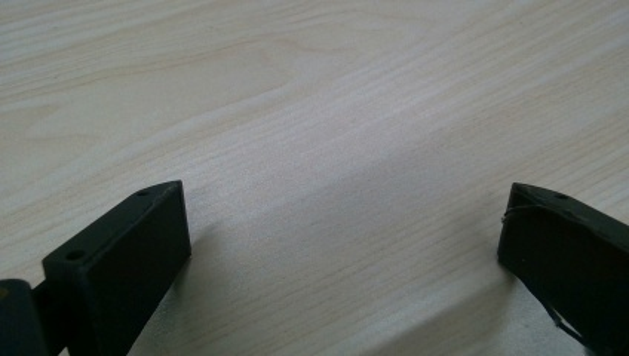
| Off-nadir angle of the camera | 25 deg |
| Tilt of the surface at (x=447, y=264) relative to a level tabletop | 0 deg |
